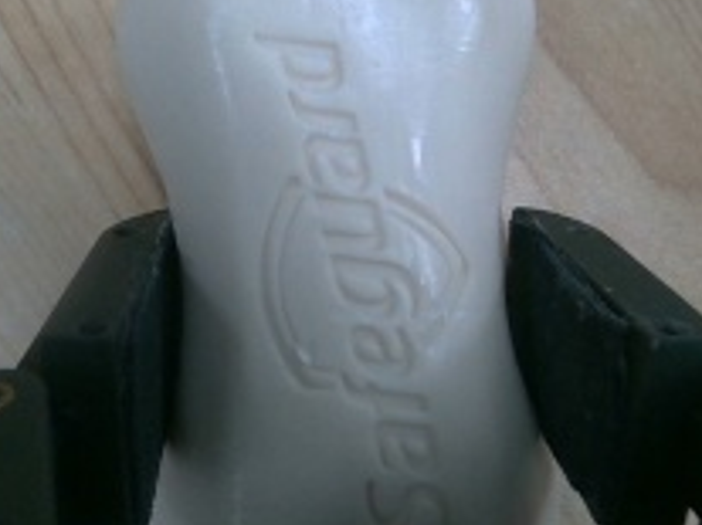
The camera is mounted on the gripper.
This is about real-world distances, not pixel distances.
Give me the direct distance from the spot at x=378, y=15 to the spot at x=110, y=364.
4cm

I'd like the distance from the camera to the spot at x=256, y=15.
7cm

What distance separates the spot at x=259, y=143 from the camera?
7cm

Are the camera and the spot at x=378, y=15 more than 10cm apart? Reply YES or NO.
NO

What's the distance from my viewpoint to the spot at x=635, y=347?
7cm

So how far away from us is the spot at x=225, y=269 in this picture?
7cm

What's the range from the camera to the spot at x=110, y=364?
7cm

distance from camera to the spot at x=11, y=438?
6cm

